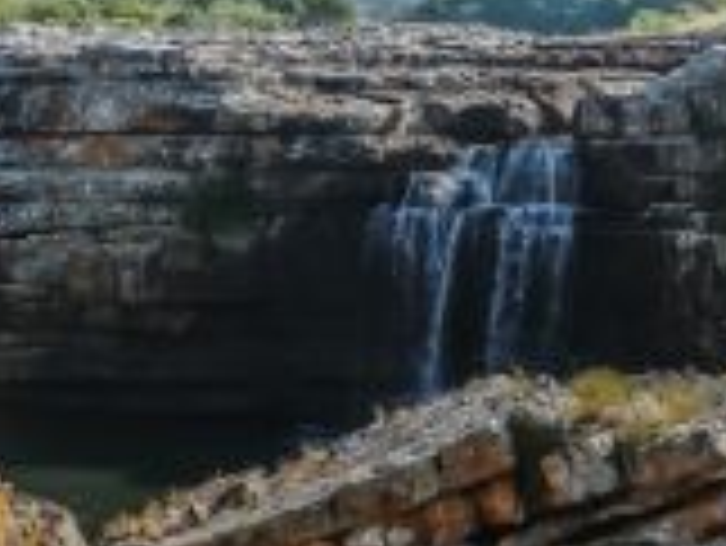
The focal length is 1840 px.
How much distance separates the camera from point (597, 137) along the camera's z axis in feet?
113

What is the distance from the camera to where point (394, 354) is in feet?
112

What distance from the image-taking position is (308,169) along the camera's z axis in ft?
116

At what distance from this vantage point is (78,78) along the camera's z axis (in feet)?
123

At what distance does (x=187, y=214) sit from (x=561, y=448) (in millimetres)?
21393

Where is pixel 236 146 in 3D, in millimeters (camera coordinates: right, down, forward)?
(-2296, -2362, 35968)

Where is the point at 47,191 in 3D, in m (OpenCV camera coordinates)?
(-5.86, -1.50, 36.83)

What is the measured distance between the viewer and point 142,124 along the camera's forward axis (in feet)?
120

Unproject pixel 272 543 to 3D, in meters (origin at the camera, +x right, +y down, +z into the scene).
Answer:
(-0.76, 2.35, 16.29)

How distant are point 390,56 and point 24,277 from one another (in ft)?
29.4

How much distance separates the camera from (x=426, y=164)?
113 ft

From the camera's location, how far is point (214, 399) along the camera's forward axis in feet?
121

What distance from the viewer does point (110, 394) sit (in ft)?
123

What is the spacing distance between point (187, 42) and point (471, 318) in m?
11.4

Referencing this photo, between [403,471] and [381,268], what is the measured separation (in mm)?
18820

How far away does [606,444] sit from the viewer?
15084 mm
